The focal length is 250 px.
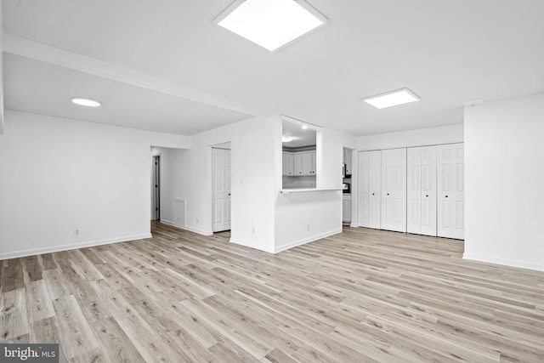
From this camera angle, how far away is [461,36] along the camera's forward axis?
216 cm

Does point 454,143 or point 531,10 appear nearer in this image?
point 531,10

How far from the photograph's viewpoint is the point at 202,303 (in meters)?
2.55

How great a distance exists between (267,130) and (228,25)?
257 cm

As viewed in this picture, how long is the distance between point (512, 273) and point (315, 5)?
13.6ft

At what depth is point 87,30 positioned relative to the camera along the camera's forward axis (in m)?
2.04

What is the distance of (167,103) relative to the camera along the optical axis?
11.9ft

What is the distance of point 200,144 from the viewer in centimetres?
604

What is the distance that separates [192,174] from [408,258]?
4909mm

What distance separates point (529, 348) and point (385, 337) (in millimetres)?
1012

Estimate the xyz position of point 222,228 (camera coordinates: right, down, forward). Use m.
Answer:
(-1.23, 1.16, 6.28)

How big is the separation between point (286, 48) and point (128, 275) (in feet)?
10.9

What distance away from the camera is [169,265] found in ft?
12.2

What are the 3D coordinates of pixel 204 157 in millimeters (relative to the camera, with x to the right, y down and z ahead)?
(-1572, -554, 5891)

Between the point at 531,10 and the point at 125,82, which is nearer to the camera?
the point at 531,10

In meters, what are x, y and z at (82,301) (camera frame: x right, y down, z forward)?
(-1.94, 1.23, 2.59)

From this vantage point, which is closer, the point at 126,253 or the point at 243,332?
the point at 243,332

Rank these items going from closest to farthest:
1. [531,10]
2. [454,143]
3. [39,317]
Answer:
1. [531,10]
2. [39,317]
3. [454,143]

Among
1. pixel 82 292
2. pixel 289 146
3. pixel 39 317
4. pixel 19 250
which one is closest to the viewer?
pixel 39 317

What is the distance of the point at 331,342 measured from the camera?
1942mm

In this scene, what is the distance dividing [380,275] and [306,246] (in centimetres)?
173

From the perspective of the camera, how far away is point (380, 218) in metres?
6.53

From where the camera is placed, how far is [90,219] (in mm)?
4883
